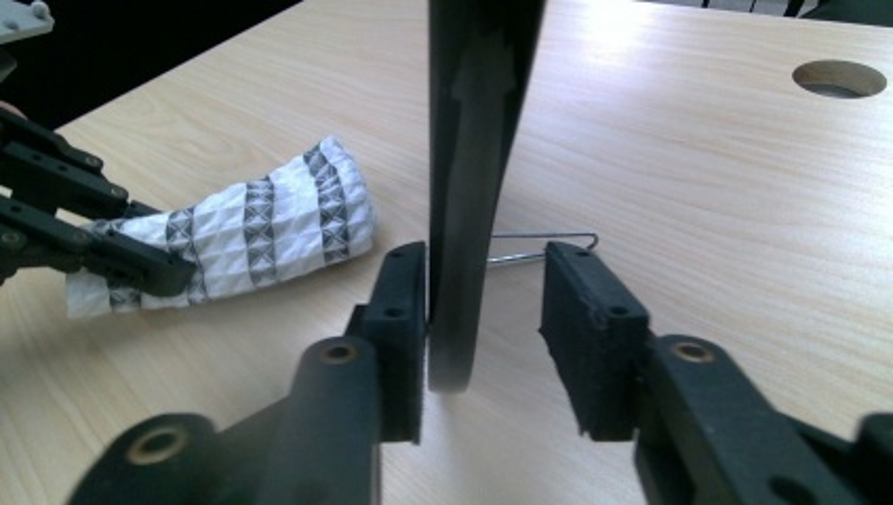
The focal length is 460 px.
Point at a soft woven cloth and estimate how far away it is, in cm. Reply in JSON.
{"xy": [287, 224], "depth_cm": 23.6}
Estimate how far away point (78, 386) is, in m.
0.23
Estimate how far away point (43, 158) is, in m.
0.21
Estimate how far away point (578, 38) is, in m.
0.39
